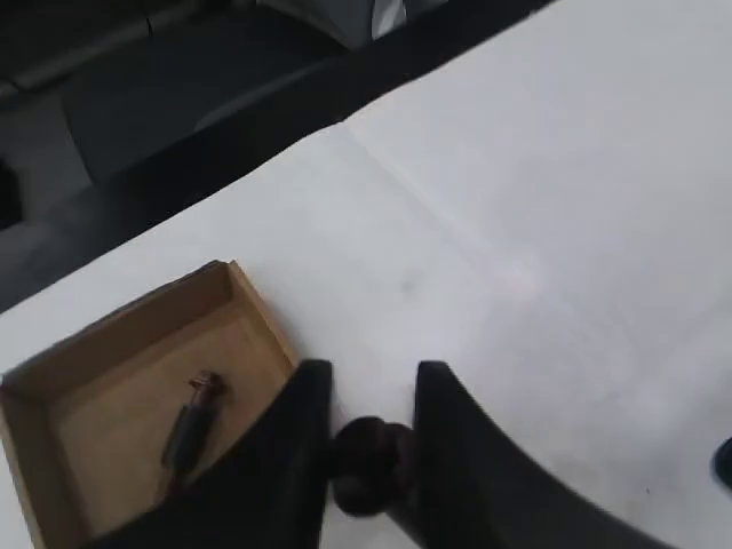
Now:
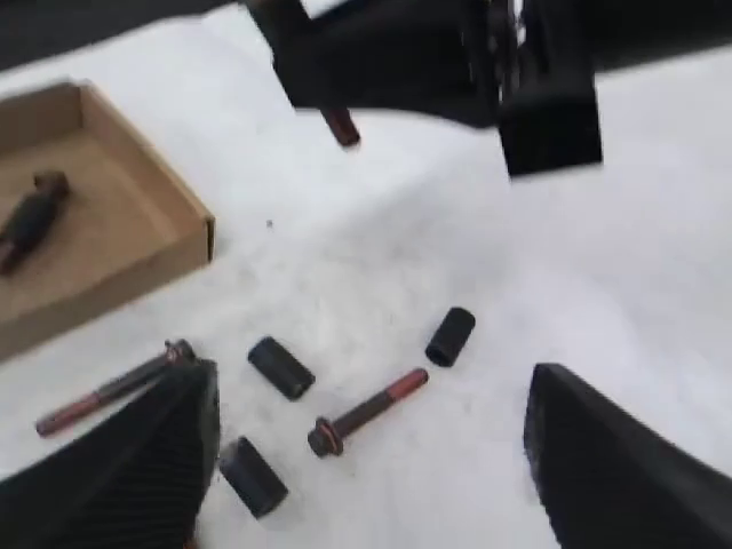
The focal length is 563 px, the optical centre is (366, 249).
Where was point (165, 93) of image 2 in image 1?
[305, 239]
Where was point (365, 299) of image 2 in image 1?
hidden
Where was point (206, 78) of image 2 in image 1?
[345, 213]
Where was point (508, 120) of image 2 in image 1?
moved
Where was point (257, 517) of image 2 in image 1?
out of view
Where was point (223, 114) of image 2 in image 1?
[363, 262]
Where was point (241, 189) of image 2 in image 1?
[383, 367]
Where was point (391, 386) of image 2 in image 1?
out of view
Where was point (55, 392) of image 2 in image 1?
out of view
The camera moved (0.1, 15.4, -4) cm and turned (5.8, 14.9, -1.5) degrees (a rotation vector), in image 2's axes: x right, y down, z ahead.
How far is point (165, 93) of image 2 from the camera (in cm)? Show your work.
In image 1: (305, 239)
Lens distortion: small
Corrected for the turn = (305, 239) rotated by (-5.8, -14.9, 1.5) degrees = (148, 294)
Disparity in y = 294 − 93 = 201 px
Pixels from centre = 294 − 249 = 45 px
Depth = (focal length × move down − pixels from centre × move ahead) / disparity = (563 × 15.4 − 45 × (-4)) / 201 = (8670.2 − (-180)) / 201 = 8850.2 / 201 = 44.0 cm
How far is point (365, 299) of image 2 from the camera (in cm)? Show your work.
In image 1: hidden, so can't triangulate
Estimated depth ≈ 34.4 cm
